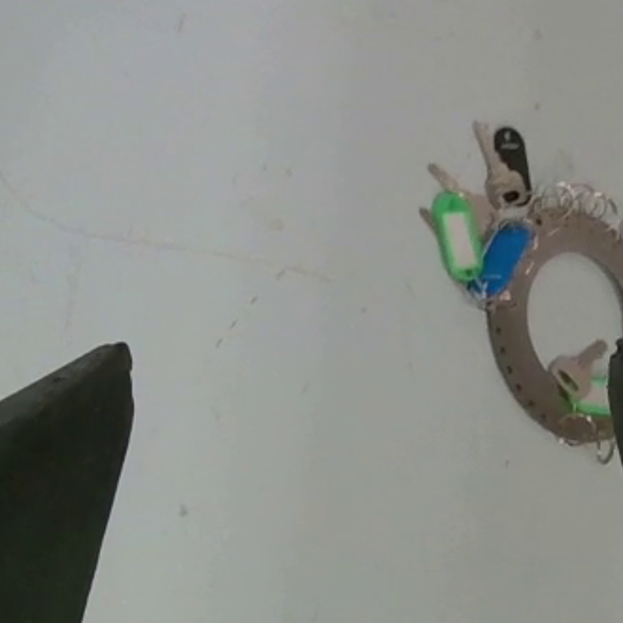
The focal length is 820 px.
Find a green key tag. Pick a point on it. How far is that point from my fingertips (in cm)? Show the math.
Where the fingertips would meet: pixel (368, 366), depth ≈ 14.9 cm
Green key tag: pixel (452, 212), depth ≈ 44.4 cm
Ahead = object depth - fingertip depth = 44.4 - 14.9 = 29.5 cm
Right of the fingertips ≈ 4.2 cm
Down from the fingertips ≈ -4.6 cm
Straight-line distance = sqrt(ahead^2 + right^2 + down^2) = sqrt(29.5^2 + 4.2^2 + (-4.6)^2) = 30.2 cm
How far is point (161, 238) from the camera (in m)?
0.354
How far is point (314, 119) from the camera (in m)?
0.411
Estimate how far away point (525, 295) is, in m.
0.462
